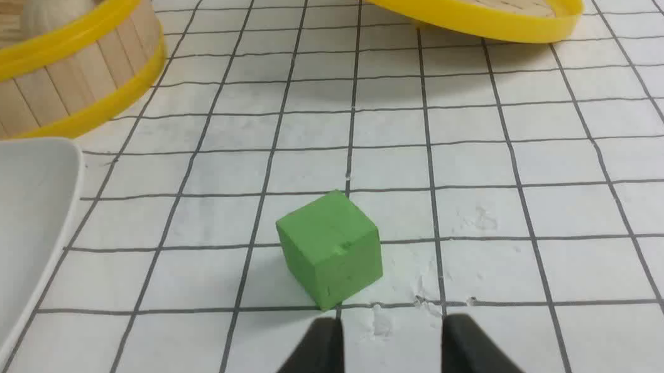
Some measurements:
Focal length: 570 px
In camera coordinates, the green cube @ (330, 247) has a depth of 24.7cm.
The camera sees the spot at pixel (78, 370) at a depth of 25.6cm.
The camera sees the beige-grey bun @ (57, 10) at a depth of 40.7cm.
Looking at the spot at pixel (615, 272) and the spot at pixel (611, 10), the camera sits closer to the spot at pixel (615, 272).
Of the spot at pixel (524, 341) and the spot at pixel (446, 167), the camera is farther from the spot at pixel (446, 167).
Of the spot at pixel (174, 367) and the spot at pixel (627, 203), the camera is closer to the spot at pixel (174, 367).
